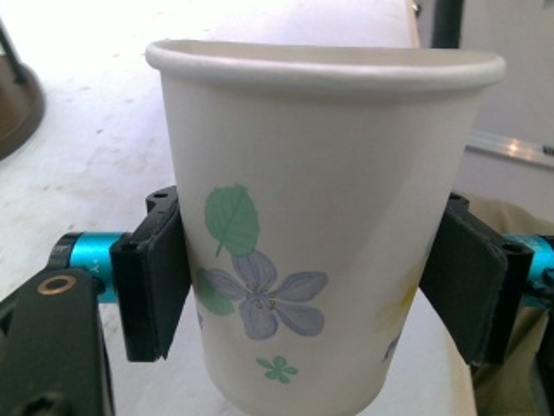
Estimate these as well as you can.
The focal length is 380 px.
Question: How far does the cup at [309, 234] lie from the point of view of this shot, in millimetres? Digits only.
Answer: 66

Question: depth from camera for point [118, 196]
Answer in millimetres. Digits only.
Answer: 196

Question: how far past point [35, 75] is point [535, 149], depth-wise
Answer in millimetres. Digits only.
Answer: 871

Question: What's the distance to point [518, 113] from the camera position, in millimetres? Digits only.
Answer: 1211

